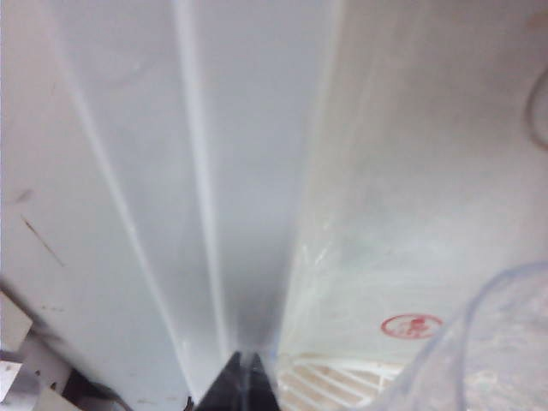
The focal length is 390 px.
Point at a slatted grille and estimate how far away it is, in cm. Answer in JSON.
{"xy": [342, 380], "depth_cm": 20.4}
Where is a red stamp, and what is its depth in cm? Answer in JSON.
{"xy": [411, 325], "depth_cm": 17.0}
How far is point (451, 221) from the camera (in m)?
0.12
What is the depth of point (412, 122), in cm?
9.1
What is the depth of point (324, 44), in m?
0.08
